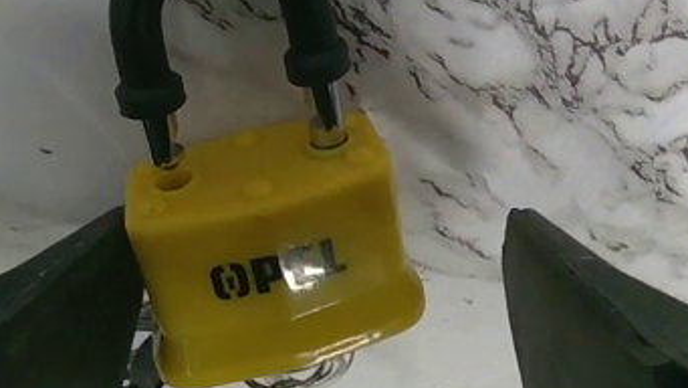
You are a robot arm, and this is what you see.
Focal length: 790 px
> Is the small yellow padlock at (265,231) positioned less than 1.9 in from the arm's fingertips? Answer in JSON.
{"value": true}
